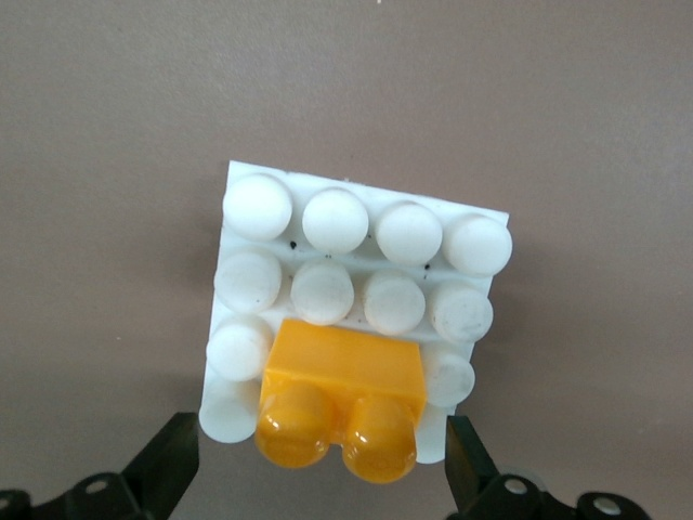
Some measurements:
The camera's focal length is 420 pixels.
Give the 3D distance separating the spot at (349, 127) and the spot at (245, 102). Measure in inches. Roughly is fine. Answer: 2
Give the 3D distance separating the spot at (10, 312) and the spot at (266, 352). Measure in inches. Roughly is fine. Answer: 5
Give the 3D distance separating the spot at (329, 38) and the spot at (458, 490). Measure in inches. Roughly is fine. Answer: 7
Distance of the spot at (245, 102) from the lens in inches? Roughly is fine. Answer: 7
How far into the scene is the spot at (142, 207), counting from the camera in inches? Roughly is fine. Answer: 7
How far is the spot at (266, 352) from me, looking through this camera in inches? Roughly is fine. Answer: 7
